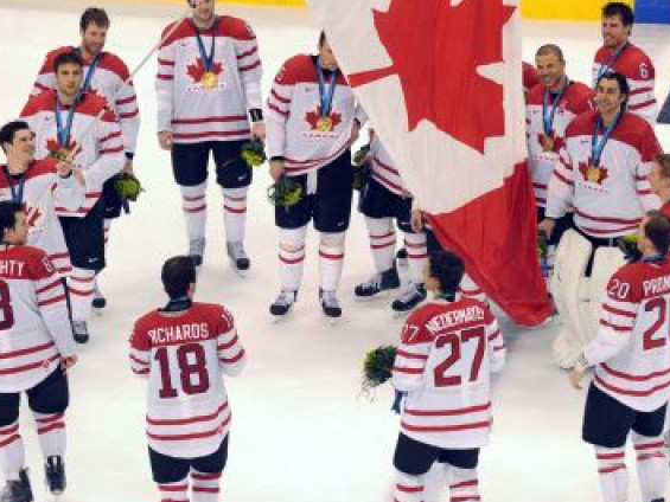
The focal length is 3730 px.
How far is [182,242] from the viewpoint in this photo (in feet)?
70.6

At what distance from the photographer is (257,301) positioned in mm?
19661

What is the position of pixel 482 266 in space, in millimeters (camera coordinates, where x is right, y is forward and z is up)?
(690, 17494, -75)

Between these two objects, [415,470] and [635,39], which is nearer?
[415,470]

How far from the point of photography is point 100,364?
17.9 meters

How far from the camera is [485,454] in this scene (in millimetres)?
16105

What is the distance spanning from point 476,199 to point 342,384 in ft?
3.72

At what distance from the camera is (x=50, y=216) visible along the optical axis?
55.7 feet

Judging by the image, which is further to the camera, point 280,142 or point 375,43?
point 280,142

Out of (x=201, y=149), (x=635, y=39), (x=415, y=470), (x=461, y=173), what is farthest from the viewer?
(x=635, y=39)

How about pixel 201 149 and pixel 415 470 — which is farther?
pixel 201 149

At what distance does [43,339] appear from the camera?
14.6 m

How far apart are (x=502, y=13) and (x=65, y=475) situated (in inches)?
120

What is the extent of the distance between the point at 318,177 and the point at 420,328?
5.63 meters

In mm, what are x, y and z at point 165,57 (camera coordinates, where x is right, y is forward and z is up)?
(-894, 19664, 1022)

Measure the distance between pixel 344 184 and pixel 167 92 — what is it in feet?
4.13

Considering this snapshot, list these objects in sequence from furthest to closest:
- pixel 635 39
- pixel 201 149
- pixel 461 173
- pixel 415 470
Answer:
pixel 635 39
pixel 201 149
pixel 461 173
pixel 415 470

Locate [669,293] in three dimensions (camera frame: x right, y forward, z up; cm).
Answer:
(126, 1408, -16)

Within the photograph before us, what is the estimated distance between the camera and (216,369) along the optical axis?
44.7 feet

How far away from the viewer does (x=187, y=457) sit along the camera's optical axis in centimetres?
1366

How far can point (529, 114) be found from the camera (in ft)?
60.2

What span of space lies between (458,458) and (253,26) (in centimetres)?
1684

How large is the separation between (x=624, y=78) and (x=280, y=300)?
10.1ft
